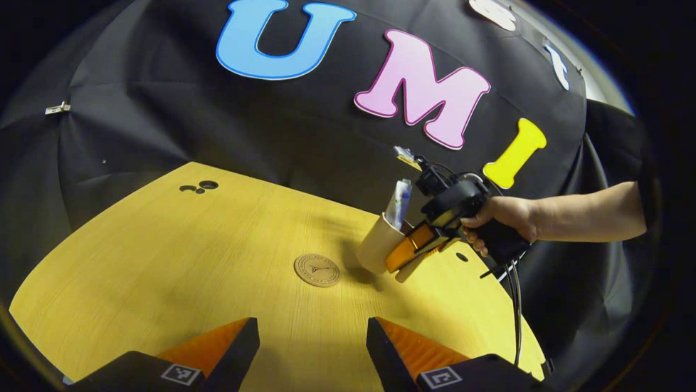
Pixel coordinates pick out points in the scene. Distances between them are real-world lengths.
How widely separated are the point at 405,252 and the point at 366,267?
0.09m

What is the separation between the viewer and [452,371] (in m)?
0.07

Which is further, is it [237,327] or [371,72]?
[371,72]

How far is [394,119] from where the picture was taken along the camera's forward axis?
1.929 ft

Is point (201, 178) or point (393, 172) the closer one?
point (201, 178)

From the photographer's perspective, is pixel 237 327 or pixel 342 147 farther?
pixel 342 147

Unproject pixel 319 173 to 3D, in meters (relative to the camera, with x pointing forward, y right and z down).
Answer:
(0.661, -0.083, -0.075)

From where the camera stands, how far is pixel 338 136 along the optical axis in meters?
0.60

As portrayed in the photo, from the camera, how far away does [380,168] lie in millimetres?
669

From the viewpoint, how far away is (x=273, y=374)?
17.2 cm

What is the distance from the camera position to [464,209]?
0.946 feet

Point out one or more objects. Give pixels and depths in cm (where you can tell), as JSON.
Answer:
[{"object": "cream cup", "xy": [375, 246], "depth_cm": 38.7}, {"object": "black cable", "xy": [517, 316]}, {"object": "round wooden coaster", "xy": [317, 269], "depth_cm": 39.1}, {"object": "yellow wooden table", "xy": [182, 281], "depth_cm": 24.1}]

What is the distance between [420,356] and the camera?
9.1 cm

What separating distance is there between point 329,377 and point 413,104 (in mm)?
683

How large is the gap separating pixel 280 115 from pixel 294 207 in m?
0.28

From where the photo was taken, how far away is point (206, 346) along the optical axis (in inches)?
3.19

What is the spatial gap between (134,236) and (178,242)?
9.2 centimetres

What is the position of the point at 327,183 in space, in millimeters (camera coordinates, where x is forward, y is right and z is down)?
(682, -60, -43)
